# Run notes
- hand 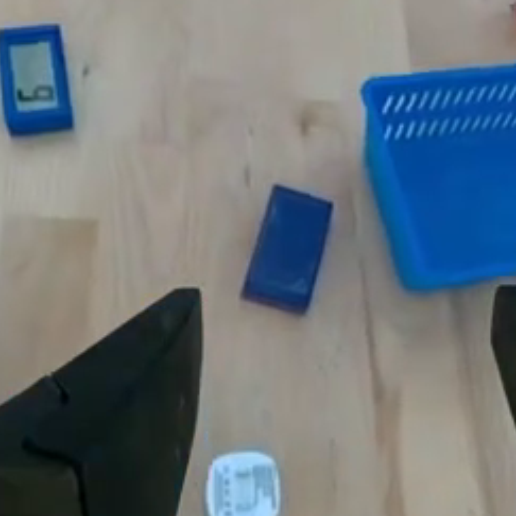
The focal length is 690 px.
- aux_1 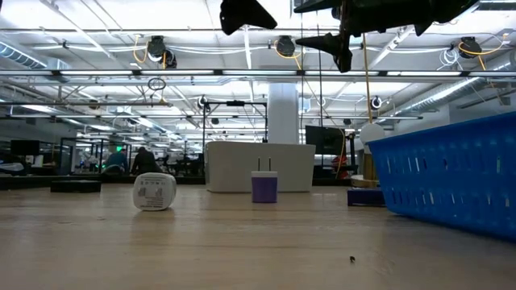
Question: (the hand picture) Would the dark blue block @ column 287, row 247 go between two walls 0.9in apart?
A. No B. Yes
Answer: A

